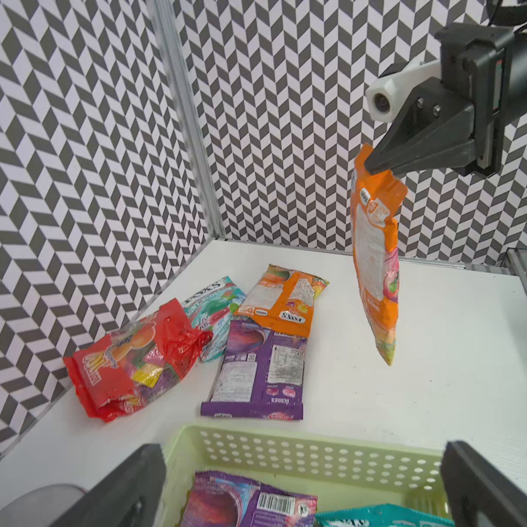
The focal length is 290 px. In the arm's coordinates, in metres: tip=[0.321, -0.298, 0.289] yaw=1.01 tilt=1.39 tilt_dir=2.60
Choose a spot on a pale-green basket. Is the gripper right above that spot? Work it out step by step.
Pale-green basket: at (352, 473)
Spot straight below the gripper: below the image
Offset right in the image ≈ 0.040 m
Offset up in the image ≈ 0.085 m
Image right, in the arm's axes = (cos(yaw), sin(yaw)) = (cos(1.01), sin(1.01)) = (0.532, 0.847)
Image up, in the arm's axes = (-sin(yaw), cos(yaw)) = (-0.847, 0.532)
Move = offset right × image right + offset up × image up = 0.040 × (0.532, 0.847) + 0.085 × (-0.847, 0.532) = (-0.051, 0.079) m
Target = tip + move = (0.321, -0.298) + (-0.051, 0.079) = (0.270, -0.219) m
Length of the move = √((-0.051)² + 0.079²) = 0.094 m
Lined up (within 0.02 m)? 0.094 ≥ 0.02, so no
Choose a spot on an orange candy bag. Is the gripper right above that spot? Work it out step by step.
Orange candy bag: at (379, 193)
Spot straight below the gripper: below the image
Offset right in the image ≈ 0.077 m
Offset up in the image ≈ 0.197 m
Image right, in the arm's axes = (cos(yaw), sin(yaw)) = (cos(1.01), sin(1.01)) = (0.532, 0.847)
Image up, in the arm's axes = (-sin(yaw), cos(yaw)) = (-0.847, 0.532)
Move = offset right × image right + offset up × image up = 0.077 × (0.532, 0.847) + 0.197 × (-0.847, 0.532) = (-0.126, 0.170) m
Target = tip + move = (0.321, -0.298) + (-0.126, 0.170) = (0.195, -0.128) m
Length of the move = √((-0.126)² + 0.170²) = 0.212 m
Lined up (within 0.02 m)? 0.212 ≥ 0.02, so no
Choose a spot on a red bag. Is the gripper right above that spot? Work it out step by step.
Red bag: at (138, 361)
Spot straight below the gripper: below the image
Offset right in the image ≈ -0.227 m
Offset up in the image ≈ 0.215 m
Image right, in the arm's axes = (cos(yaw), sin(yaw)) = (cos(1.01), sin(1.01)) = (0.532, 0.847)
Image up, in the arm's axes = (-sin(yaw), cos(yaw)) = (-0.847, 0.532)
Move = offset right × image right + offset up × image up = -0.227 × (0.532, 0.847) + 0.215 × (-0.847, 0.532) = (-0.303, -0.078) m
Target = tip + move = (0.321, -0.298) + (-0.303, -0.078) = (0.018, -0.376) m
Length of the move = √((-0.303)² + (-0.078)²) = 0.313 m
Lined up (within 0.02 m)? 0.313 ≥ 0.02, so no
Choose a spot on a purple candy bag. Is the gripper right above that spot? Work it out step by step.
Purple candy bag: at (261, 370)
Spot straight below the gripper: below the image
Offset right in the image ≈ -0.067 m
Offset up in the image ≈ 0.226 m
Image right, in the arm's axes = (cos(yaw), sin(yaw)) = (cos(1.01), sin(1.01)) = (0.532, 0.847)
Image up, in the arm's axes = (-sin(yaw), cos(yaw)) = (-0.847, 0.532)
Move = offset right × image right + offset up × image up = -0.067 × (0.532, 0.847) + 0.226 × (-0.847, 0.532) = (-0.227, 0.063) m
Target = tip + move = (0.321, -0.298) + (-0.227, 0.063) = (0.094, -0.235) m
Length of the move = √((-0.227)² + 0.063²) = 0.236 m
Lined up (within 0.02 m)? 0.236 ≥ 0.02, so no
